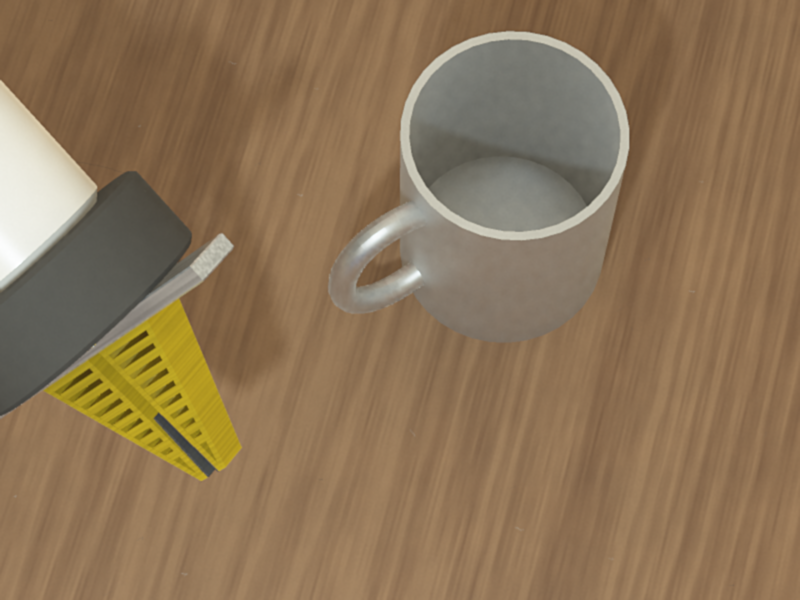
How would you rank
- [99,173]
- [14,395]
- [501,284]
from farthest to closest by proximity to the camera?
[99,173] > [501,284] > [14,395]

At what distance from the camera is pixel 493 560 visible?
84.2 centimetres

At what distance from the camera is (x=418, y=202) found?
0.790m

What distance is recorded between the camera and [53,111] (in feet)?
2.971

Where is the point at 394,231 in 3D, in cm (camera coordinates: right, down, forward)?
(-0.2, -2.4, 79.1)

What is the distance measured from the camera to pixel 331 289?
2.669 feet

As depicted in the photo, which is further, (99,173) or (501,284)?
(99,173)

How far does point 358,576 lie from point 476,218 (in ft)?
0.482

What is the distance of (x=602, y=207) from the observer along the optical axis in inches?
30.84

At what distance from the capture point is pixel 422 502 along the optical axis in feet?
2.789

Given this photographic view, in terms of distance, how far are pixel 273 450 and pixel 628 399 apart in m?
0.134

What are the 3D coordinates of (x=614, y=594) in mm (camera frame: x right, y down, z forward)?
(78, 107, 838)

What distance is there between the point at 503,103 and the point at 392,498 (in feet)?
0.497

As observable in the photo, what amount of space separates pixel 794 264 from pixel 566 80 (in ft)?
0.427

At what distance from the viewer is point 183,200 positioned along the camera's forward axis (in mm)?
892

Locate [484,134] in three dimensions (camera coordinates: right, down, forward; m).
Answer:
(0.032, -0.063, 0.874)

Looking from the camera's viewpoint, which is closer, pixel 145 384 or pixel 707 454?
pixel 145 384

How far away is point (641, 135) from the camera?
90.2 centimetres

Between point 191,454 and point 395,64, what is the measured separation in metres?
0.245

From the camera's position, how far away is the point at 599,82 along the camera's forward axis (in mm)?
798

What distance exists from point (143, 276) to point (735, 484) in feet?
0.899

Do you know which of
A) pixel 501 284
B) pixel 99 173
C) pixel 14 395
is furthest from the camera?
pixel 99 173
